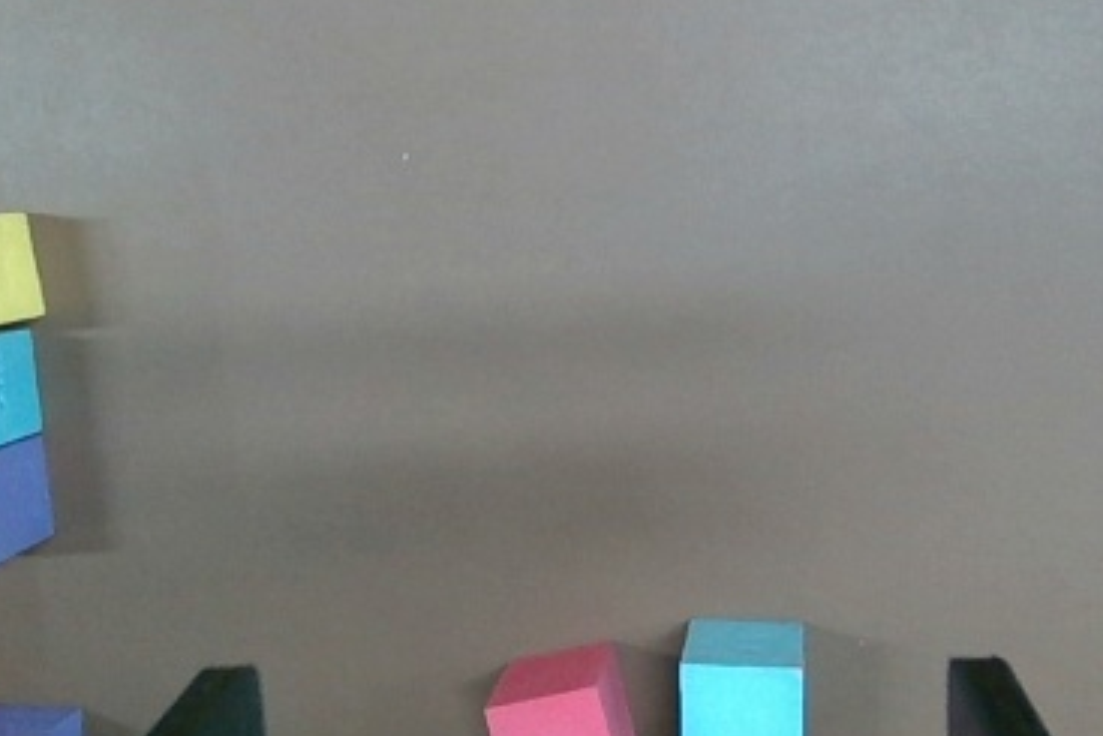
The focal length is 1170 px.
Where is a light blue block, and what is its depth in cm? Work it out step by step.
Position in the image: (743, 668)
Edges: (680, 699), (803, 699)
Span in the image = 803 − 680 = 123 px
True span ≈ 6.1 cm
Depth = focal length × true span ÷ span in the image = 1170 × 6.1 ÷ 123 = 58.0 cm
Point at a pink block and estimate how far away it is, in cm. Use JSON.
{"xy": [554, 713], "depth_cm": 58.2}
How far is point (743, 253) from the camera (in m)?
0.611
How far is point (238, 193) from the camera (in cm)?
63.1
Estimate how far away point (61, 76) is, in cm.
63.4
